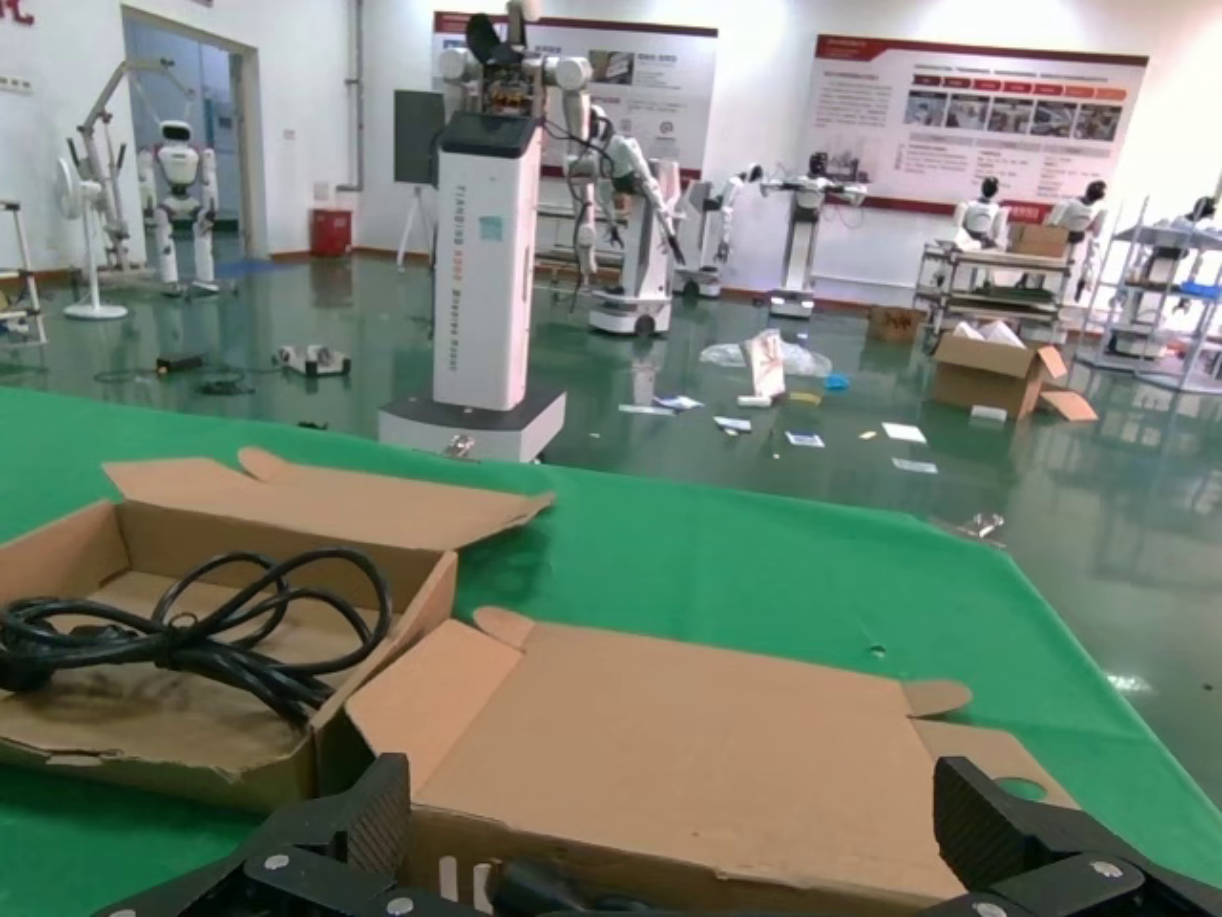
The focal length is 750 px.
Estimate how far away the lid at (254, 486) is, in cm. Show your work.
Real size ≈ 30.8 cm
Endpoints: (108, 464), (515, 526)
Size in pixels = sqrt((515 - 108)^2 + (526 - 464)^2) = 412 px
Distance from the camera = focal length * real size / size in pixels = 750 * 30.8 / 412 = 56.1 cm
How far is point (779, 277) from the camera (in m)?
6.68
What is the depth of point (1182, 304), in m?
5.63
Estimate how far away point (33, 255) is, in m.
4.64
